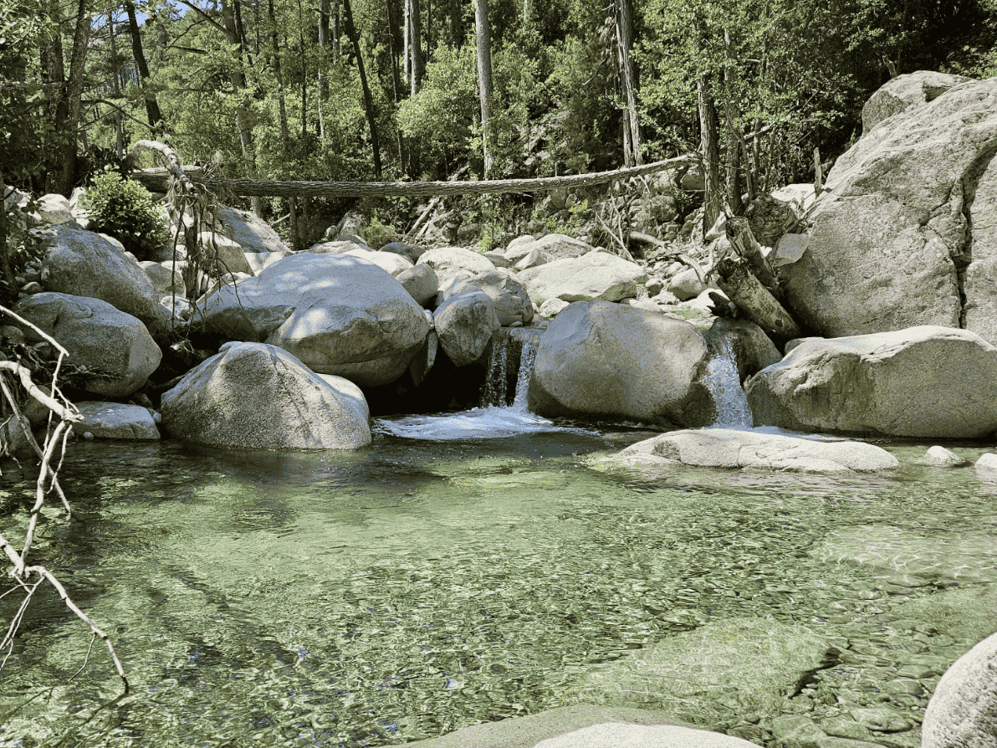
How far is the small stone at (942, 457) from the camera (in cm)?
632.8
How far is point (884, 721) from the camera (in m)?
2.627
